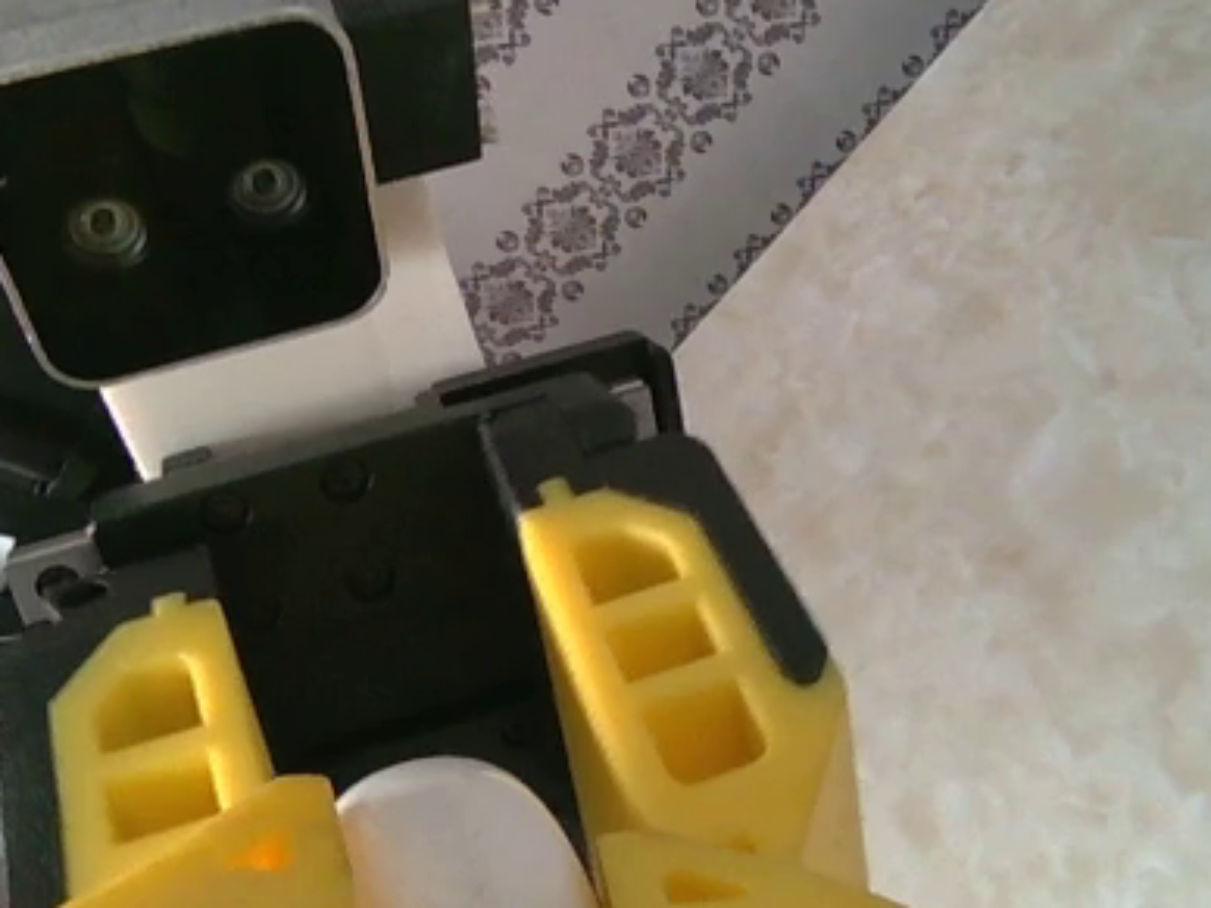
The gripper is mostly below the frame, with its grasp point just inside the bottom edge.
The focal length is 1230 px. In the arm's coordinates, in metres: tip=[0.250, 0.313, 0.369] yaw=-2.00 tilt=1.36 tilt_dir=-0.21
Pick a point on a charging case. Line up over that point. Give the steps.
Charging case: at (472, 897)
Where the gripper would land: (505, 873)
Gap right in the image ≈ 0.008 m, ignoring height (the point only appears left of the landing spot because of the viewpoint)
Gap up in the image ≈ -0.008 m
Image right, in the arm's axes = (cos(yaw), sin(yaw)) = (cos(-2.00), sin(-2.00)) = (-0.416, -0.909)
Image up, in the arm's axes = (-sin(yaw), cos(yaw)) = (0.909, -0.416)
Move = gap right × image right + gap up × image up = 0.008 × (-0.416, -0.909) + (-0.008) × (0.909, -0.416) = (-0.011, -0.004) m
Target = tip + move = (0.250, 0.313) + (-0.011, -0.004) = (0.239, 0.309) m
Distance to move = √((-0.011)² + (-0.004)²) = 0.012 m
Already lined up (within 0.02 m)? 0.012 < 0.02, so yes
